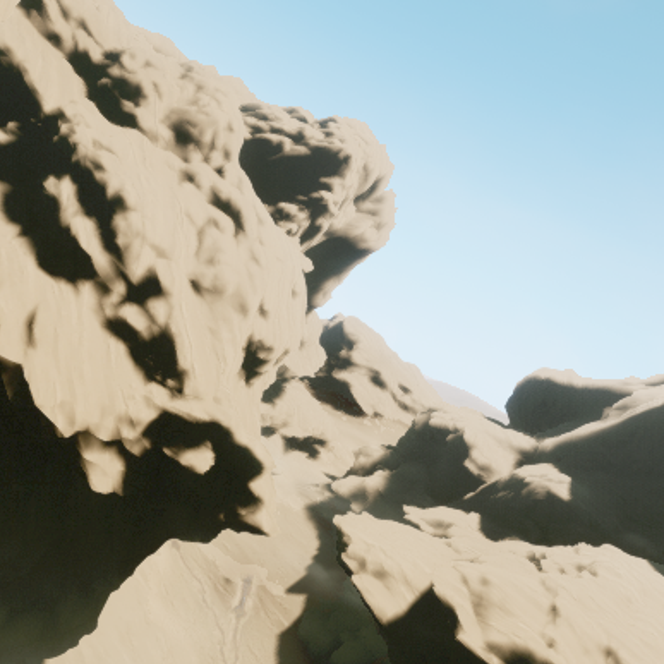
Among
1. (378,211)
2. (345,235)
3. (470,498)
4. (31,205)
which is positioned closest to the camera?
(31,205)

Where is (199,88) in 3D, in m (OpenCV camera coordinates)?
(-11.45, -21.21, 47.34)

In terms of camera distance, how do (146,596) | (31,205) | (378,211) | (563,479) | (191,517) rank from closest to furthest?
(191,517) → (31,205) → (146,596) → (563,479) → (378,211)

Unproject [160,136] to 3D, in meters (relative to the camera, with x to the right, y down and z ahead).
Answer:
(-13.42, -15.38, 42.84)

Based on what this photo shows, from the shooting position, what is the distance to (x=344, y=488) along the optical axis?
7264 cm

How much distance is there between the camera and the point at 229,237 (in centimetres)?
4047

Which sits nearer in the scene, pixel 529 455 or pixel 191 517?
pixel 191 517

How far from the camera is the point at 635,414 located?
65280mm

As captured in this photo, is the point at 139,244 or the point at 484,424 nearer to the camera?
the point at 139,244

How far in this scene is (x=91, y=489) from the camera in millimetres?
31462

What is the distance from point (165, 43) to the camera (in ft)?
258

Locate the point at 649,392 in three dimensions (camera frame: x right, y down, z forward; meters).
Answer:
(42.47, 7.92, 73.03)

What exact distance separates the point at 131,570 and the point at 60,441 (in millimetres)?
10567

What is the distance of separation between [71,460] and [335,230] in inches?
1850

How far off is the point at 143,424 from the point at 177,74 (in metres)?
31.9

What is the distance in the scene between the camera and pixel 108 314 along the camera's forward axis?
33022mm

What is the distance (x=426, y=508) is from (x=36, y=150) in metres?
52.4

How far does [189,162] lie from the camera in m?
43.6

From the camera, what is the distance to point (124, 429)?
98.1 feet

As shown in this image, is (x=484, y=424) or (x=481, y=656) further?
(x=484, y=424)

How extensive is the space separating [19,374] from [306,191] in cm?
3881

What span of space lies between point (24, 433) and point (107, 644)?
18.4 m

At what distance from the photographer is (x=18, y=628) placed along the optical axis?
2889cm
